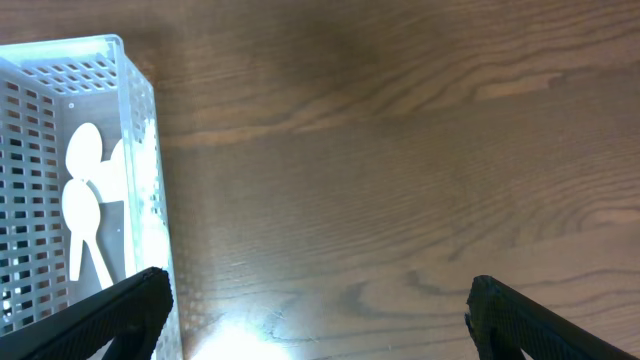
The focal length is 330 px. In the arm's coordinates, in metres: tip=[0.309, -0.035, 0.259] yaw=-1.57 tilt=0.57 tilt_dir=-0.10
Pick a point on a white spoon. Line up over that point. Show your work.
White spoon: at (83, 158)
Where the gripper would land: (302, 242)
Error right in the image ≈ -0.239 m
Error up in the image ≈ 0.090 m
Image right, in the arm's axes = (cos(yaw), sin(yaw)) = (cos(-1.57), sin(-1.57)) = (0.001, -1.000)
Image up, in the arm's axes = (-sin(yaw), cos(yaw)) = (1.000, 0.001)
Move = error right × image right + error up × image up = -0.239 × (0.001, -1.000) + 0.090 × (1.000, 0.001) = (0.090, 0.239) m
Goal = tip + move = (0.309, -0.035) + (0.090, 0.239) = (0.399, 0.204) m
Distance to move = √(0.090² + 0.239²) = 0.255 m
Lined up already (within 0.02 m)? 0.255 ≥ 0.02, so no
